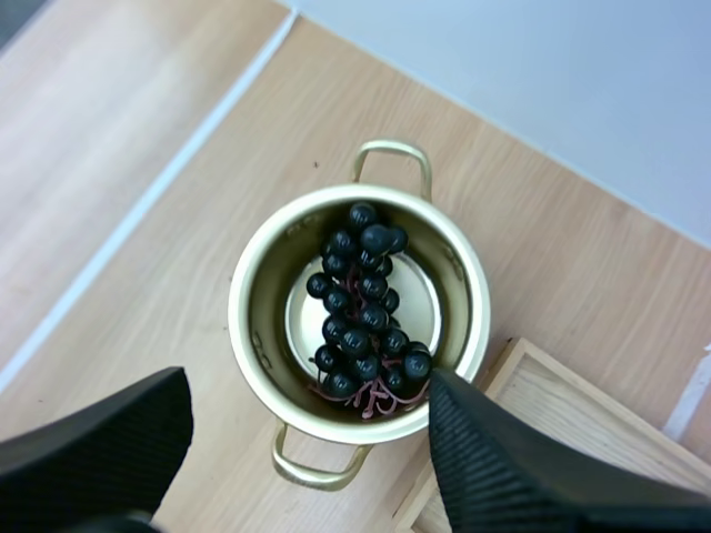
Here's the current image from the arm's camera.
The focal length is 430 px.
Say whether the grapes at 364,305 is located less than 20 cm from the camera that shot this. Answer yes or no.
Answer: no
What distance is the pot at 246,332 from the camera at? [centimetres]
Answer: about 27.6 cm
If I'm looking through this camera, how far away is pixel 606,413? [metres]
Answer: about 0.307 m
